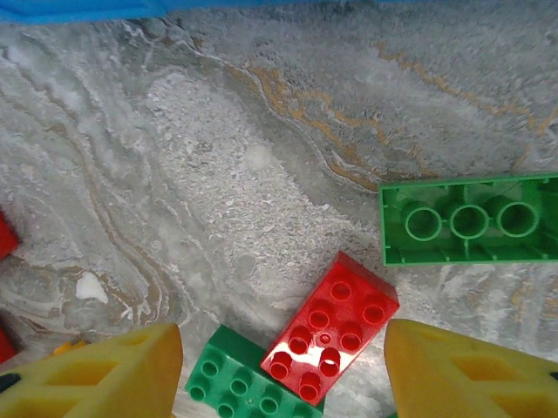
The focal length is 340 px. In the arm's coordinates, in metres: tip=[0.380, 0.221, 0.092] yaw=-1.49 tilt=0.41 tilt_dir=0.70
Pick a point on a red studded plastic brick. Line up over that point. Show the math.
Red studded plastic brick: pixel (350, 306)
Going straight down, the gripper lands at: (319, 266)
Gap right in the image ≈ 0.015 m
Gap up in the image ≈ -0.013 m
Image right, in the arm's axes = (cos(yaw), sin(yaw)) = (cos(-1.49), sin(-1.49)) = (0.081, -0.997)
Image up, in the arm's axes = (-sin(yaw), cos(yaw)) = (0.997, 0.081)
Move = gap right × image right + gap up × image up = 0.015 × (0.081, -0.997) + (-0.013) × (0.997, 0.081) = (-0.012, -0.016) m
Target = tip + move = (0.380, 0.221) + (-0.012, -0.016) = (0.368, 0.205) m
Length of the move = √((-0.012)² + (-0.016)²) = 0.02000 m
Lined up before moving (within 0.02 m)? 0.02000 ≥ 0.02, so no
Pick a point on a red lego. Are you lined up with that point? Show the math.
Red lego: pixel (9, 239)
Going straight down, the gripper lands at: (319, 266)
Gap right in the image ≈ -0.181 m
Gap up in the image ≈ 0.010 m
Image right, in the arm's axes = (cos(yaw), sin(yaw)) = (cos(-1.49), sin(-1.49)) = (0.081, -0.997)
Image up, in the arm's axes = (-sin(yaw), cos(yaw)) = (0.997, 0.081)
Move = gap right × image right + gap up × image up = -0.181 × (0.081, -0.997) + 0.010 × (0.997, 0.081) = (-0.005, 0.181) m
Target = tip + move = (0.380, 0.221) + (-0.005, 0.181) = (0.375, 0.402) m
Length of the move = √((-0.005)² + 0.181²) = 0.181 m
Lined up (within 0.02 m)? 0.181 ≥ 0.02, so no
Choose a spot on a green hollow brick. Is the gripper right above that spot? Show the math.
Green hollow brick: pixel (497, 219)
Going straight down, the gripper lands at: (319, 266)
Gap right in the image ≈ 0.067 m
Gap up in the image ≈ 0.027 m
Image right, in the arm's axes = (cos(yaw), sin(yaw)) = (cos(-1.49), sin(-1.49)) = (0.081, -0.997)
Image up, in the arm's axes = (-sin(yaw), cos(yaw)) = (0.997, 0.081)
Move = gap right × image right + gap up × image up = 0.067 × (0.081, -0.997) + 0.027 × (0.997, 0.081) = (0.032, -0.065) m
Target = tip + move = (0.380, 0.221) + (0.032, -0.065) = (0.412, 0.156) m
Length of the move = √(0.032² + (-0.065)²) = 0.072 m
Lined up (within 0.02 m)? 0.072 ≥ 0.02, so no
